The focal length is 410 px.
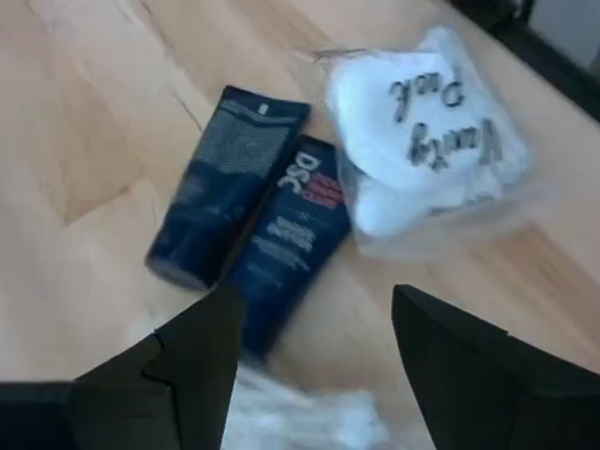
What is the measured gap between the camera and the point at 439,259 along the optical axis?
0.18 metres

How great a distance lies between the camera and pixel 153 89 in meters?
0.21

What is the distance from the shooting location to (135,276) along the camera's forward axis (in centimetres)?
17.1

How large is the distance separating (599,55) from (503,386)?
22.4 centimetres

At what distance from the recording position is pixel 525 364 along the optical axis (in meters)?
0.07

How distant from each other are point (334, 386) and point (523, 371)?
105 mm

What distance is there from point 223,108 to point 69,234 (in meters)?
0.09

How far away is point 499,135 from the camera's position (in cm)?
17.2

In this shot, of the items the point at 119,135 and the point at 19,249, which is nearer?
the point at 19,249

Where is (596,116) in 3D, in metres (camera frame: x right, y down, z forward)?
(0.143, -0.052, 0.201)

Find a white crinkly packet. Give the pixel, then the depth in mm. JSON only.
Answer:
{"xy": [426, 138], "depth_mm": 165}

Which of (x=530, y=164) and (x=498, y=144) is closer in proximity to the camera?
(x=498, y=144)

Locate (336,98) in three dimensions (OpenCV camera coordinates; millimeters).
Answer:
(15, -54, 174)

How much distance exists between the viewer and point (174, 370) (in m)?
0.06

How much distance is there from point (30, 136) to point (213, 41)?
106 millimetres

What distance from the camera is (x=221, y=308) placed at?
8.7 centimetres

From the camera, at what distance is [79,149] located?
0.634ft

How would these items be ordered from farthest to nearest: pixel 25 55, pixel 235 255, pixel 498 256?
pixel 25 55 → pixel 498 256 → pixel 235 255
